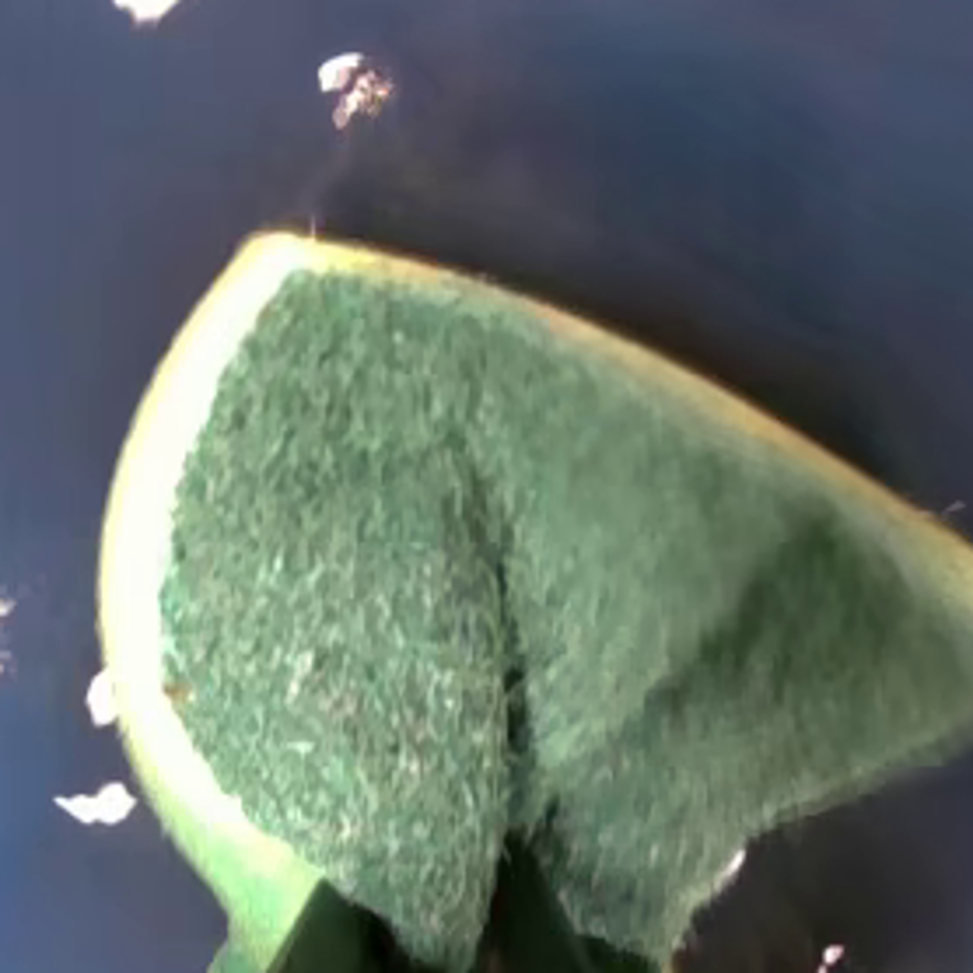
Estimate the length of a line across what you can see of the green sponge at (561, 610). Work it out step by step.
True size ≈ 5.4 cm
Edge pixels: (426, 960), (659, 359)
Apparent size = √((659 - 426)² + (960 - 359)²) = 645 px
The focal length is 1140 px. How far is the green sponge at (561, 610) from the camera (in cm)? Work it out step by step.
Depth = focal length · true size / apparent size = 1140 · 5.4 / 645 = 9.5 cm
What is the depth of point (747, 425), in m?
0.103
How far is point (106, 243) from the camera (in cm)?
10.7
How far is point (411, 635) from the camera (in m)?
0.098
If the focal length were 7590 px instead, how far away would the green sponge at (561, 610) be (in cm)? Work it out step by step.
Depth = focal length · true size / apparent size = 7590 · 5.4 / 645 = 63.5 cm
